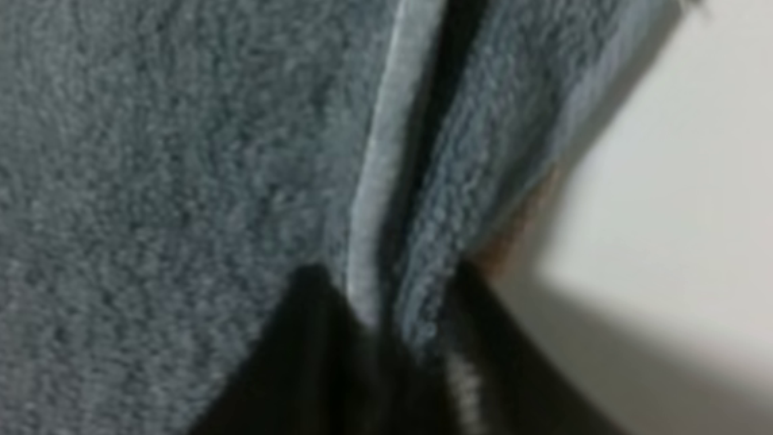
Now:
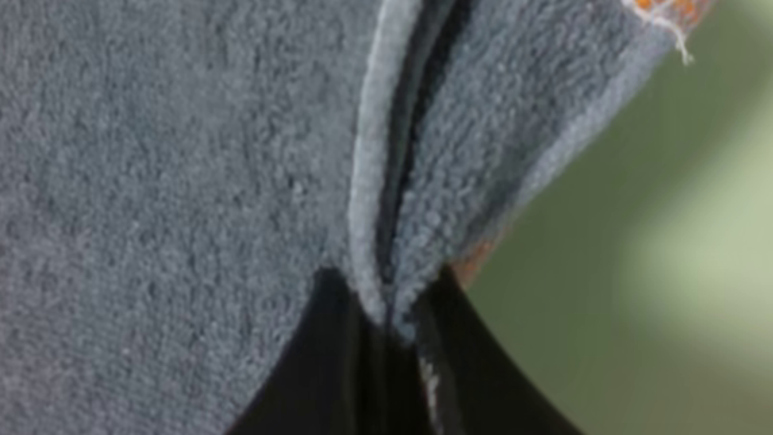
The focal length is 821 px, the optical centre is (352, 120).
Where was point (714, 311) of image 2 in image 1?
out of view
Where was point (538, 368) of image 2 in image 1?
out of view
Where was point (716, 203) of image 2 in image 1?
out of view
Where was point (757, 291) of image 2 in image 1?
out of view
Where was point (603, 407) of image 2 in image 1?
out of view
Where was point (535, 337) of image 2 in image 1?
out of view
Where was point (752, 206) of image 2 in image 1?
out of view
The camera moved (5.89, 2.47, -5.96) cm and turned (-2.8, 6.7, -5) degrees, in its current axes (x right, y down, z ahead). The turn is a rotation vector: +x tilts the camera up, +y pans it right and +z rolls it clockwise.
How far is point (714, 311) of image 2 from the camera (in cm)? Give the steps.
Same point in image 1: out of view, so can't triangulate
Depth by eye ≈ 17.1 cm
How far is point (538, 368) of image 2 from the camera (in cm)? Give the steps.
Same point in image 1: out of view, so can't triangulate
Depth by eye ≈ 17.8 cm
